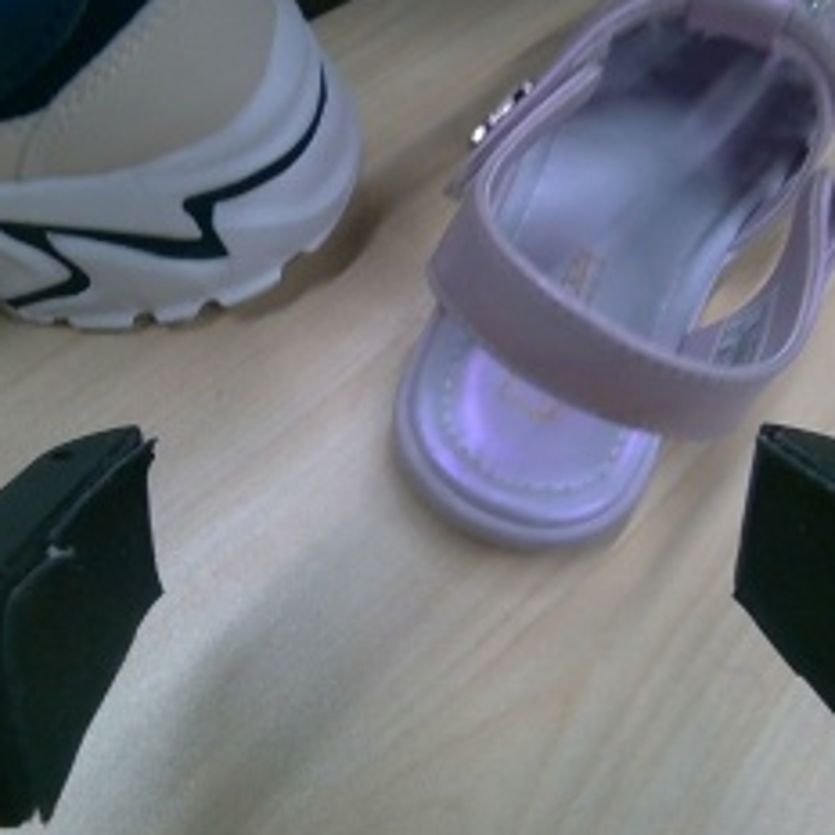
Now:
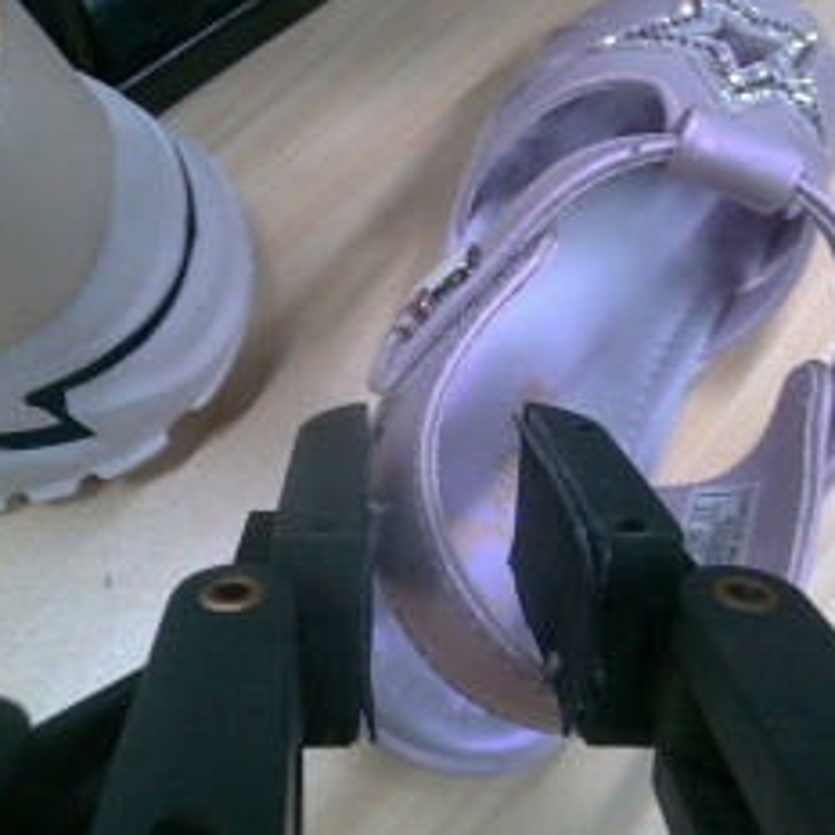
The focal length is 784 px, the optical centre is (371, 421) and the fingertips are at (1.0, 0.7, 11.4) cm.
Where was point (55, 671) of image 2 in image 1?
[172, 461]
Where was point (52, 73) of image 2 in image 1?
out of view
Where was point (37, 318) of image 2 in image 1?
[209, 126]
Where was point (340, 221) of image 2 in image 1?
[421, 134]
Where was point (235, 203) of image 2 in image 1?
[347, 95]
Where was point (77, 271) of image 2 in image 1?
[244, 92]
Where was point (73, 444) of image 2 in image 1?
[207, 262]
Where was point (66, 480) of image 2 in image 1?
[191, 302]
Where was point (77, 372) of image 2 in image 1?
[227, 186]
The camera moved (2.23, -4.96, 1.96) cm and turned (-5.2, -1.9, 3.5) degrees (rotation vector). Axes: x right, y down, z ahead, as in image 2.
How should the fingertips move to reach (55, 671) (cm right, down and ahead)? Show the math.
Match in image 1: (172, 461)
Lens distortion: small
Corrected for the turn = (172, 461) rotated by (5.2, 1.9, -3.5) degrees = (200, 401)
Parallax in y = 401 - 671 = -270 px
Pixels from centre = 401 - 421 = -20 px
Depth = (focal length · move down - pixels from centre · move ahead) / parallax = (784 · (-4.96) - (-20) · 1.96) / (-270) = (-3888.64 - (-39.2)) / (-270) = -3849.44 / (-270) = 14.3 cm
Right of the camera = (x - centre x) · depth / focal length = (55 - 371) · 14.3 / 784 = -5.8 cm
Down from the camera = (y - centre y) · depth / focal length = (671 - 421) · 14.3 / 784 = 4.6 cm
From the fingertips = (right, down, depth) - fingertips = (-5.8, 4.6, 14.3) - (1.0, 0.7, 11.4) = (-6.8, 3.9, 2.9) cm
Would closing now pinch that exact spot? no
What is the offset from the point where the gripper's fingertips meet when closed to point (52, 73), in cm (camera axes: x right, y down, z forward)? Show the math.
Match in image 1: out of view, so can't triangulate
Estimated depth ≈ 11.1 cm
Right of the camera = (x - centre x) · depth / focal length = (52 - 371) · 11.1 / 784 = -4.5 cm
Down from the camera = (y - centre y) · depth / focal length = (73 - 421) · 11.1 / 784 = -4.9 cm
From the fingertips = (right, down, depth) - fingertips = (-4.5, -4.9, 11.1) - (1.0, 0.7, 11.4) = (-5.5, -5.6, -0.3) cm
Would closing now pinch that exact spot? no
